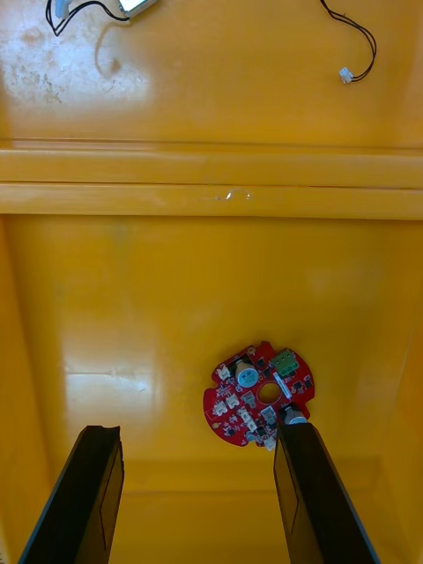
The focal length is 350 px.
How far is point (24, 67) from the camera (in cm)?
20.3
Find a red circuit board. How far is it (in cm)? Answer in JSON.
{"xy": [235, 408], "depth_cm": 27.1}
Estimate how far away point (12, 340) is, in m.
0.25
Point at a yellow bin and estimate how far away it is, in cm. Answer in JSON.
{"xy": [165, 198], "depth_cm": 16.6}
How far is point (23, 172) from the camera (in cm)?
16.0
